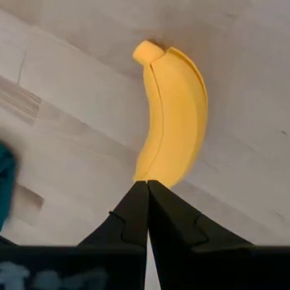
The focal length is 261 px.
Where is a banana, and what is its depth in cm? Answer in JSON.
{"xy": [171, 121], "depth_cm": 14.8}
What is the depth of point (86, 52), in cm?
17.0
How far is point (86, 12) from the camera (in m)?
0.158
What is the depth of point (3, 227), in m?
0.287
